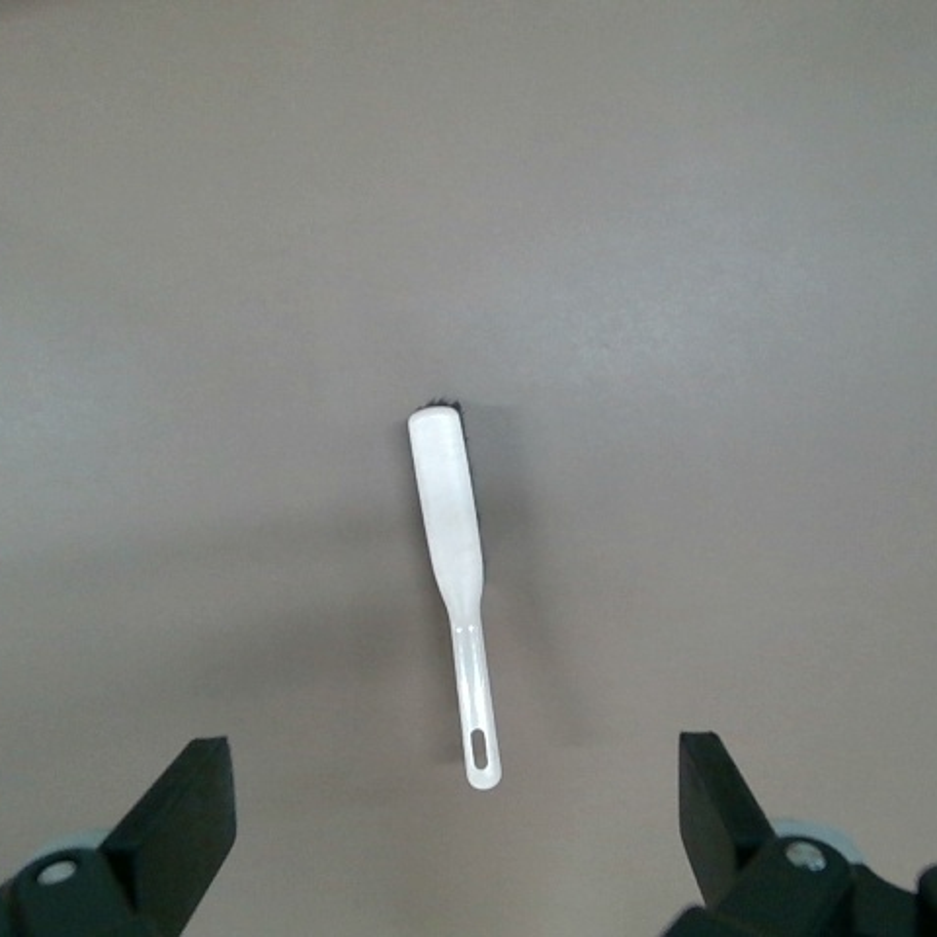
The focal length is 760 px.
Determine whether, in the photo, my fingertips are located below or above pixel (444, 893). above
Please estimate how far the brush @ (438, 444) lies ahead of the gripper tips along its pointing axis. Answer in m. 0.386 meters
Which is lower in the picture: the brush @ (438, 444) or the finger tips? the finger tips
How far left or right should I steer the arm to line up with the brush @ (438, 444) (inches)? left by 1.4 inches
